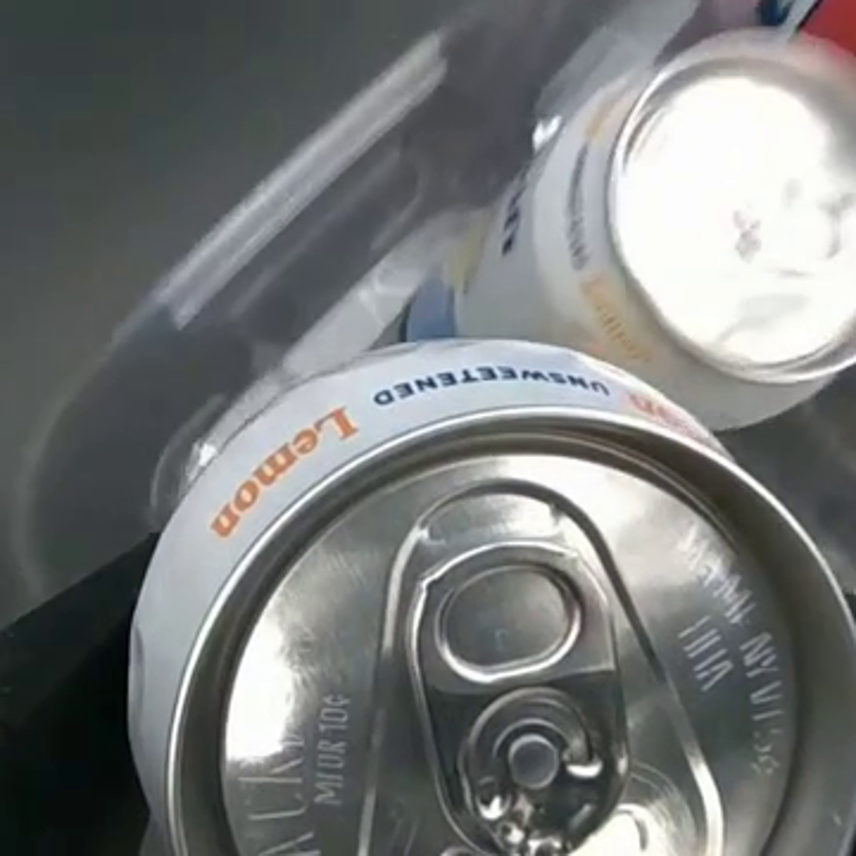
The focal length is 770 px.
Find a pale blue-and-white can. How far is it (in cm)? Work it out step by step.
Location: (502, 643)
Opposite edges: (141, 598), (840, 598)
Span in pixels = 840 − 141 = 699 px
Actual span ≈ 6.5 cm
Distance = focal length × actual span / span in pixels = 770 × 6.5 / 699 = 7.2 cm
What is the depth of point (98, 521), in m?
0.22
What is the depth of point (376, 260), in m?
0.24
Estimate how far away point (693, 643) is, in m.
0.07
